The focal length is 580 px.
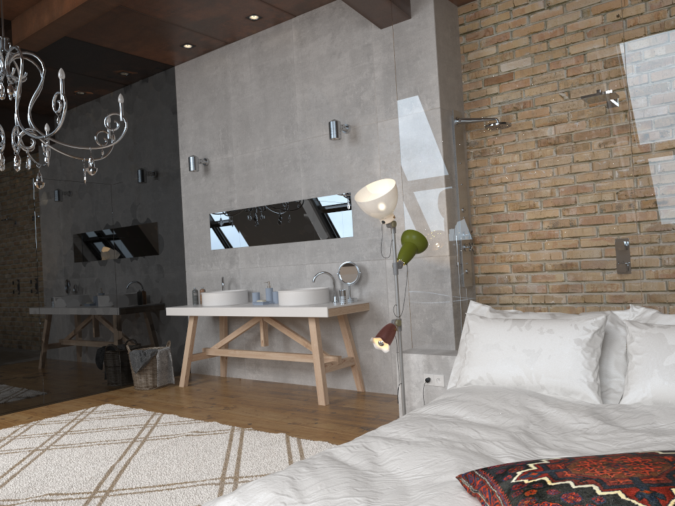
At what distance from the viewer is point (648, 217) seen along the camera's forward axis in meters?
3.03

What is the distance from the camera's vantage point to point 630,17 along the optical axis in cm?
307

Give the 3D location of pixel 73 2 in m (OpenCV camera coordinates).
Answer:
(-2.00, -1.90, 4.44)

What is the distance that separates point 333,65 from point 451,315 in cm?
255

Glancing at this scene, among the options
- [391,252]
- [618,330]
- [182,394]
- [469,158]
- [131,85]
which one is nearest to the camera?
[618,330]

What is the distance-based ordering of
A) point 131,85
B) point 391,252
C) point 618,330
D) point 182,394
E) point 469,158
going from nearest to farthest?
point 618,330 → point 469,158 → point 391,252 → point 182,394 → point 131,85

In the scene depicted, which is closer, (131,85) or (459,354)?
(459,354)

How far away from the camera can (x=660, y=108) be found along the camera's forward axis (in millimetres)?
2990

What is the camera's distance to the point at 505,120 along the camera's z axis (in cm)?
349

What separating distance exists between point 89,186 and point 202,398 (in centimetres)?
230

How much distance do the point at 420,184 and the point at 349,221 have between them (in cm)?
123

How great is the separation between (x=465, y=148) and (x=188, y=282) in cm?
375

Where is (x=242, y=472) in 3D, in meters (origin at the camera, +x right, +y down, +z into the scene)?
(-0.50, 1.16, 3.10)

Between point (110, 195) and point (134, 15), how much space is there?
1693 millimetres

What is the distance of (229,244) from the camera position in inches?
233

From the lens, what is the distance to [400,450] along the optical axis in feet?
6.84

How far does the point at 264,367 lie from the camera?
566 cm

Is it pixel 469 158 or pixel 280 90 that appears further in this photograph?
pixel 280 90

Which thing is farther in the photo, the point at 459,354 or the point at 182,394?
the point at 182,394

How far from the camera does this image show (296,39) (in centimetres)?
532

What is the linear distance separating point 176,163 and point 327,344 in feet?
8.89

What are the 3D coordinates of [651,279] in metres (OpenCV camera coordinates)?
(1.63, 0.14, 3.03)

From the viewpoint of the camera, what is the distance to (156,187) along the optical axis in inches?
242
